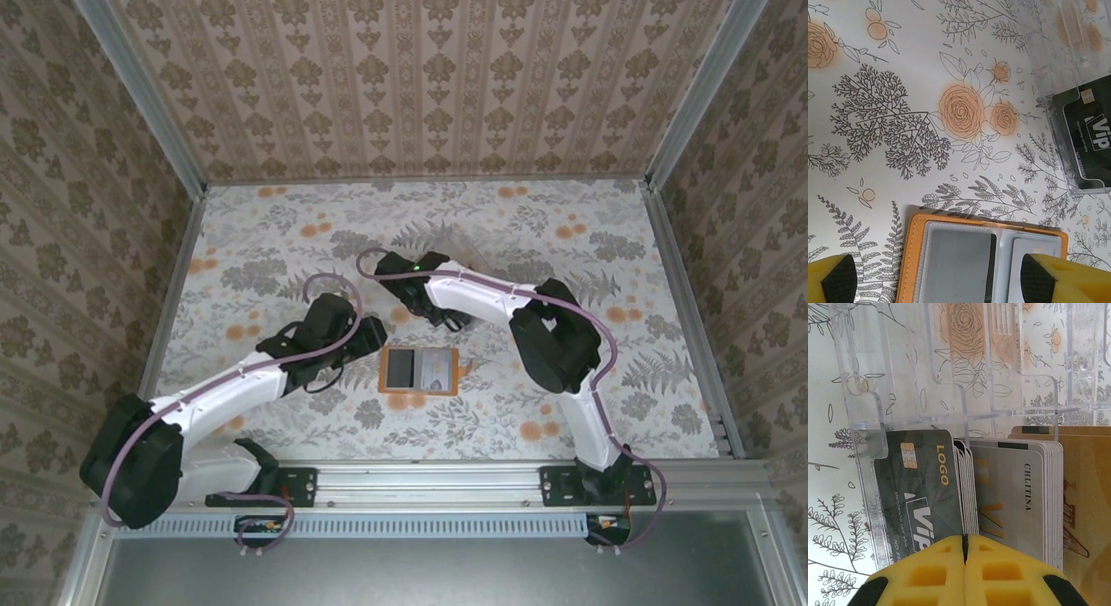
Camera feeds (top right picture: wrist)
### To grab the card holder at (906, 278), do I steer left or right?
left

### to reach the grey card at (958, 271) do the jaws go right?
yes

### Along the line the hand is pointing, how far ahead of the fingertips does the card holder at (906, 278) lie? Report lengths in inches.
1.9 inches

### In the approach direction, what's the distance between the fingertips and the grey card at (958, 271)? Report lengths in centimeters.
6.0 centimeters

